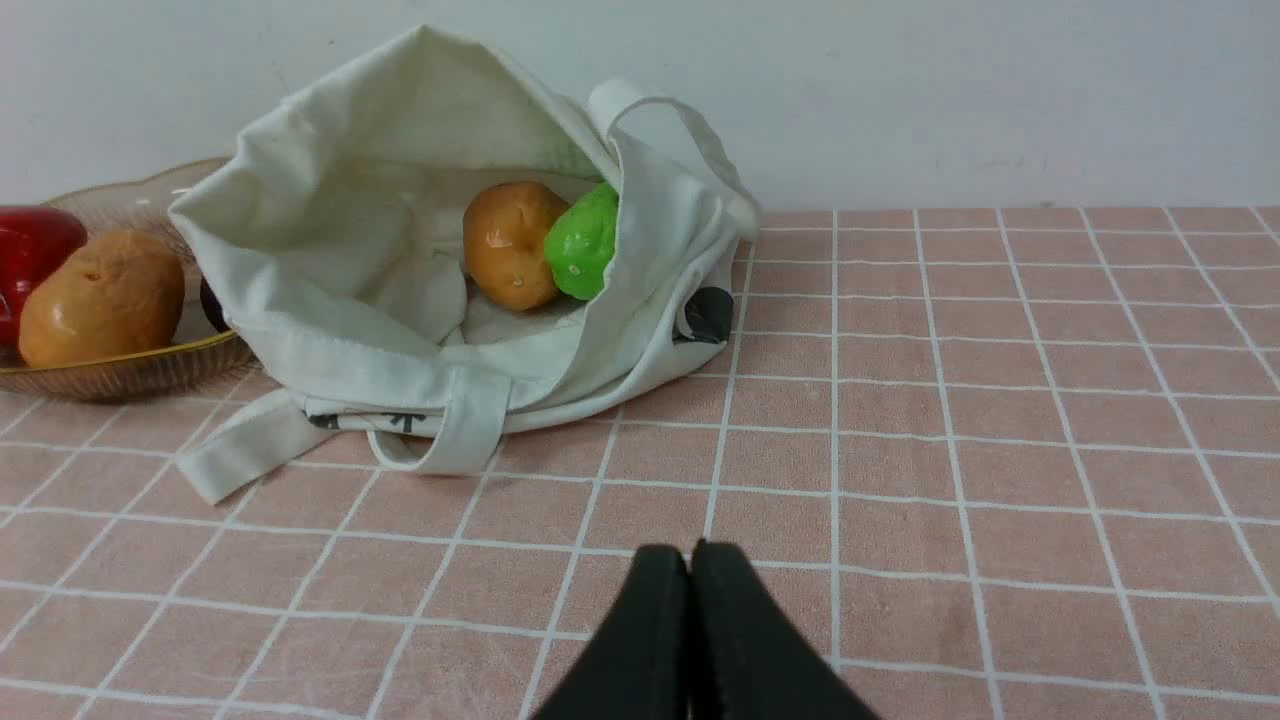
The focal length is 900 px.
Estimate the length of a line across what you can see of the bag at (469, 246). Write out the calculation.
Actual size ≈ 29.0 cm
Opposite edges: (204, 277), (759, 214)
Size in pixels = √((759 − 204)² + (277 − 214)²) = 559 px
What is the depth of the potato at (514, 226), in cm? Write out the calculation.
Actual size ≈ 6.7 cm
Opposite edges: (505, 308), (520, 182)
Size in pixels = √((520 − 505)² + (308 − 182)²) = 127 px
Depth = focal length × actual size ÷ size in pixels = 900 × 6.7 ÷ 127 = 47.5 cm
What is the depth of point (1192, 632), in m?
0.302
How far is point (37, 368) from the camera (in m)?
0.411
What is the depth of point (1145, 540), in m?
0.338
